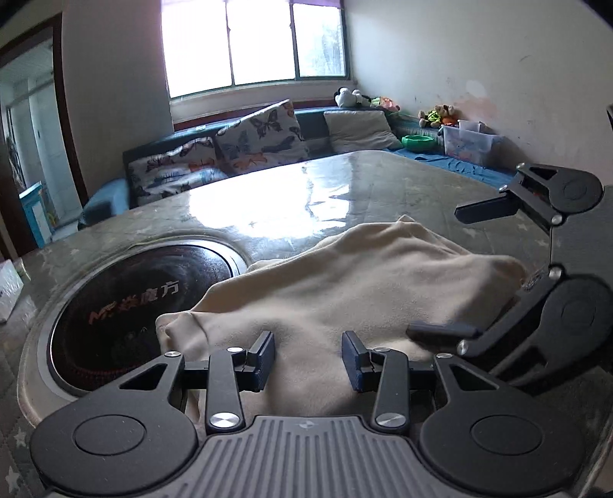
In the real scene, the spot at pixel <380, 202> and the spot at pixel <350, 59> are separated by 316.2 cm, point to point.
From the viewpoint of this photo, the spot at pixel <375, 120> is 208.3 cm away.
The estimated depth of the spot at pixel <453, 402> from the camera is 6.4 cm.
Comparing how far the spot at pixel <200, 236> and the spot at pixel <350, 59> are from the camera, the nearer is the spot at pixel <200, 236>.
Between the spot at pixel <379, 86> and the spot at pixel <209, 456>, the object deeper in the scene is the spot at pixel <379, 86>.
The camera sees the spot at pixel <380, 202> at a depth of 39.4 cm.
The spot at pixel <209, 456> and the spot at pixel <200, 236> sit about 34.2 cm from each other.
